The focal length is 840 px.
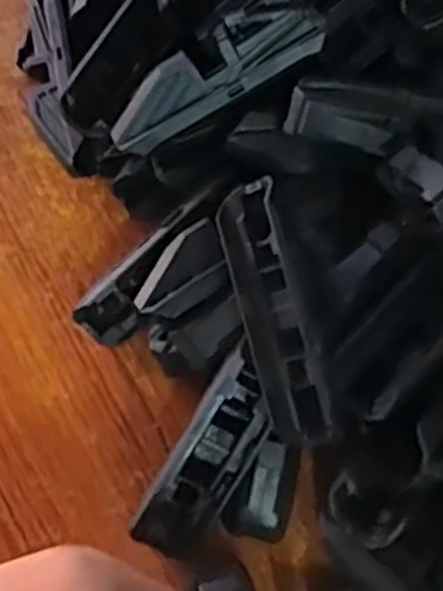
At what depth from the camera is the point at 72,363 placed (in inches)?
11.00

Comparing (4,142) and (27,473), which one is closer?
(27,473)

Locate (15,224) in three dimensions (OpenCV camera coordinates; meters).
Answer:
(-0.073, -0.025, 0.294)

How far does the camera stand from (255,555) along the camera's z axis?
0.873ft

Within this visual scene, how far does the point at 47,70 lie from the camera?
29.5 centimetres

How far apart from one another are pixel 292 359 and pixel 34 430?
91 mm

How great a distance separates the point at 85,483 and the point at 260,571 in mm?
60

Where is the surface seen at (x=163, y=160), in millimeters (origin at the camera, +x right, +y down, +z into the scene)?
(-19, -44, 267)

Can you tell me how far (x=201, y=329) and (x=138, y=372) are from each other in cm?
3.9

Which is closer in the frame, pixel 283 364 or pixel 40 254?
pixel 283 364

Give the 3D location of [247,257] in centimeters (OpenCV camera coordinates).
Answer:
(0.7, -1.1, 24.1)

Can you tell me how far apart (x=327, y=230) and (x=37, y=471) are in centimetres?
11.9

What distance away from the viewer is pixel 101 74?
27.0 centimetres

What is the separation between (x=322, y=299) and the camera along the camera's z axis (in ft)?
0.784

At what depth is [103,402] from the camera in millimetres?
277

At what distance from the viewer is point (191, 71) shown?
0.256 m

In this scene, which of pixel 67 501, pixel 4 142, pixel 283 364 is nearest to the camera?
pixel 283 364

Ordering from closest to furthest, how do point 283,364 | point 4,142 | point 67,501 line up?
point 283,364, point 67,501, point 4,142

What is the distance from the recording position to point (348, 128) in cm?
24.7

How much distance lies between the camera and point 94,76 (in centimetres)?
26.9

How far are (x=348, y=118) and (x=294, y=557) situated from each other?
0.135 metres

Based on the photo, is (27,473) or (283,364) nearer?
(283,364)

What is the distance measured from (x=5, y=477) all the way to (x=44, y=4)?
0.168 meters
